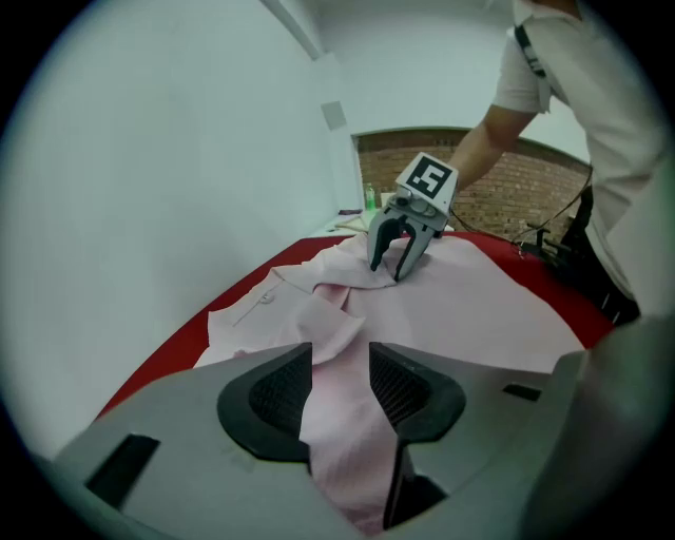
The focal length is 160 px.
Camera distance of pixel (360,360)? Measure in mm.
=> Estimated at 147 millimetres.
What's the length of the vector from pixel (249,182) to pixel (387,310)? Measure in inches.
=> Somewhere around 19.8 inches.
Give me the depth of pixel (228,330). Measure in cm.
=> Approximately 20.1 centimetres.
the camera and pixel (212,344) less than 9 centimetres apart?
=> Nope.
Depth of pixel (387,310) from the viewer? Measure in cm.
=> That's 20.2 centimetres.
